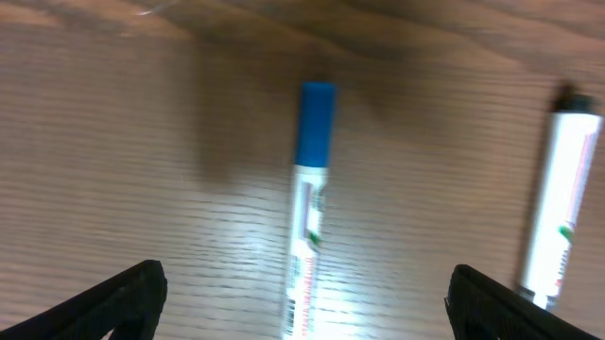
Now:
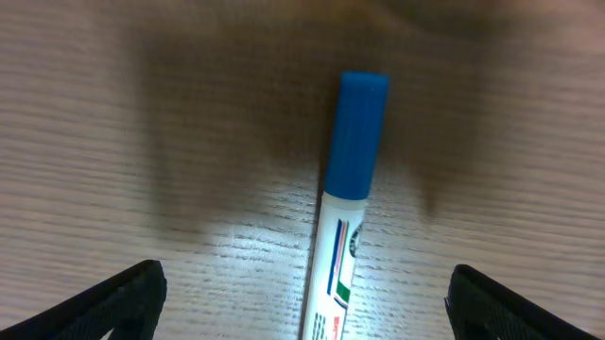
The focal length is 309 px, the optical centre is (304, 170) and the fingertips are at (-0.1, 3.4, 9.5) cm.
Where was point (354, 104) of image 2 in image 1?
[312, 102]
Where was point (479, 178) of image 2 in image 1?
[408, 146]
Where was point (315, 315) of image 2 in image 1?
[293, 258]
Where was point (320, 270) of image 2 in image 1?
[296, 222]
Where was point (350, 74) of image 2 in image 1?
[308, 83]
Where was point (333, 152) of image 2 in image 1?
[301, 136]
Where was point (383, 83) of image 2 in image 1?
[331, 89]
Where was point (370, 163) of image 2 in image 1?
[325, 142]
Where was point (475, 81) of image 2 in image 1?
[396, 87]
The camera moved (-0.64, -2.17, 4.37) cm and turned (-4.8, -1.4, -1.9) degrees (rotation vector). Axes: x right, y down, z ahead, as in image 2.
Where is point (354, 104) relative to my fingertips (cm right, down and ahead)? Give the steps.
Same point in image 1: (312, 102)
Lens distortion: small
With the camera's turn undone = (312, 102) rotated by (4.8, 1.4, 1.9) degrees = (323, 75)
Disparity in x = 323 - 354 = -31 px
Pixels from centre = 323 - 304 = 19 px
Depth = (focal length * move right - pixels from centre * move ahead) / disparity = (309 * (-0.64) - 19 * 4.37) / (-31) = (-197.76 - 83.03) / (-31) = -280.79 / (-31) = 9.1 cm
Right of the camera = (x - centre x) * depth / focal length = (354 - 304) * 9.1 / 309 = 1.5 cm
Down from the camera = (y - centre y) * depth / focal length = (104 - 170) * 9.1 / 309 = -1.9 cm
Offset = (right, down, depth) - fingertips = (1.5, -1.9, 9.1) - (-0.1, 3.4, 9.5) = (1.6, -5.3, -0.4) cm
Between the fingers? no
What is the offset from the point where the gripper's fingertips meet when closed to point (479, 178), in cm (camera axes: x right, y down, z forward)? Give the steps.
Same point in image 1: (408, 146)
Lens distortion: small
With the camera's turn undone = (408, 146) rotated by (4.8, 1.4, 1.9) degrees = (419, 123)
Disparity in x = 419 - 479 = -60 px
Pixels from centre = 419 - 304 = 115 px
Depth = (focal length * move right - pixels from centre * move ahead) / disparity = (309 * (-0.64) - 115 * 4.37) / (-60) = (-197.76 - 502.55) / (-60) = -700.31 / (-60) = 11.7 cm
Right of the camera = (x - centre x) * depth / focal length = (479 - 304) * 11.7 / 309 = 6.6 cm
Down from the camera = (y - centre y) * depth / focal length = (178 - 170) * 11.7 / 309 = 0.3 cm
Offset = (right, down, depth) - fingertips = (6.6, 0.3, 11.7) - (-0.1, 3.4, 9.5) = (6.7, -3.1, 2.2) cm
Between the fingers? no
